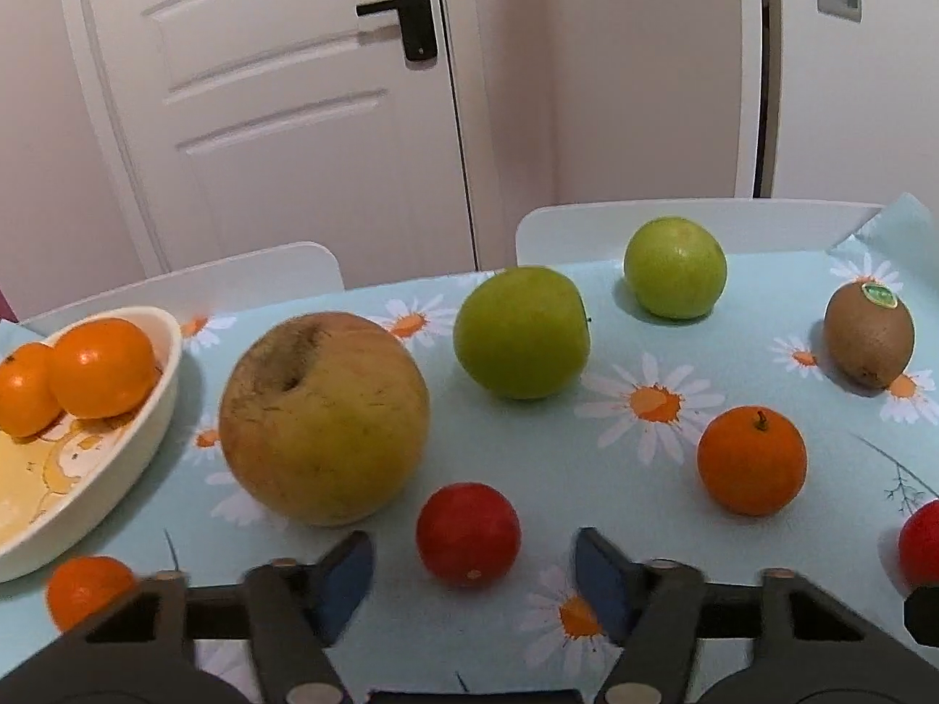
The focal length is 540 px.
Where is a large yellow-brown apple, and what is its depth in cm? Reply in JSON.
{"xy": [324, 416], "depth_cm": 14.9}
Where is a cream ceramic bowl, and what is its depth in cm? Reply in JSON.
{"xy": [141, 416], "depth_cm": 19.2}
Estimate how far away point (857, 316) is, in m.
0.199
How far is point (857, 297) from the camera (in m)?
0.205
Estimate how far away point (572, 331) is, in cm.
20.0
